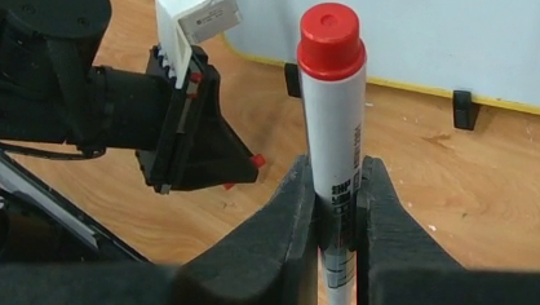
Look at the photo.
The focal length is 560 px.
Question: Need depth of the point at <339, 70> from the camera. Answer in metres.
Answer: 0.081 m

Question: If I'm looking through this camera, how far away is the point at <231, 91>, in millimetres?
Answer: 572 mm

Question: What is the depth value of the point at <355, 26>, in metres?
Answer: 0.078 m

